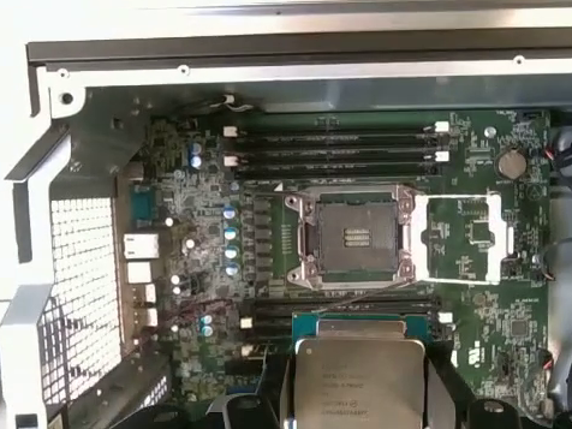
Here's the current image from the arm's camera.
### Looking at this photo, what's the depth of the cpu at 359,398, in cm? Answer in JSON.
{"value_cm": 15.4}

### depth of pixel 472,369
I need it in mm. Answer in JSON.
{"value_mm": 349}

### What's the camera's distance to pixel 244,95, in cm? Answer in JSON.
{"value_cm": 30.6}

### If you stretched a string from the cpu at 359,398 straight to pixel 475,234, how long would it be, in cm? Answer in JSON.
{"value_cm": 22.6}

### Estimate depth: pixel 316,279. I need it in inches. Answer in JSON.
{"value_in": 13.8}

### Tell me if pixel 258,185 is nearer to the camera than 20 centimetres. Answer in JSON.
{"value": false}

